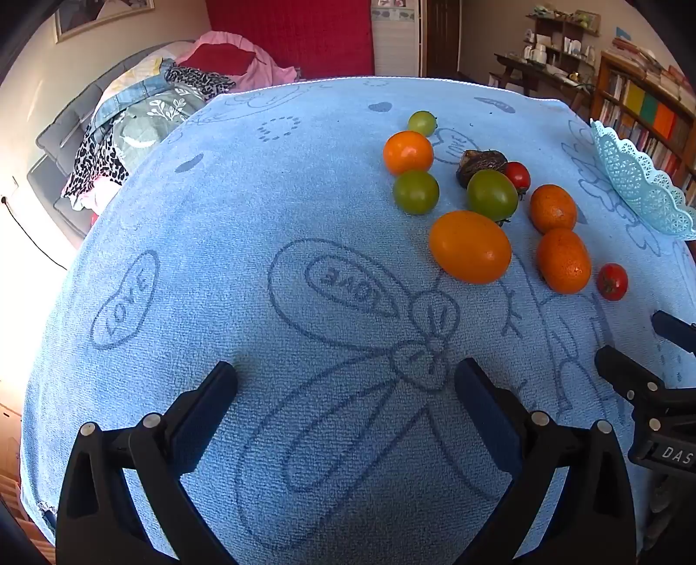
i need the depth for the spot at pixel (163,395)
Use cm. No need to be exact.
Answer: Roughly 10 centimetres.
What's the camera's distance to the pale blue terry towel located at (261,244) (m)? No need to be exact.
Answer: Roughly 0.15 metres.
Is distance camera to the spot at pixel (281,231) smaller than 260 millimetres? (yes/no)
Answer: Yes.
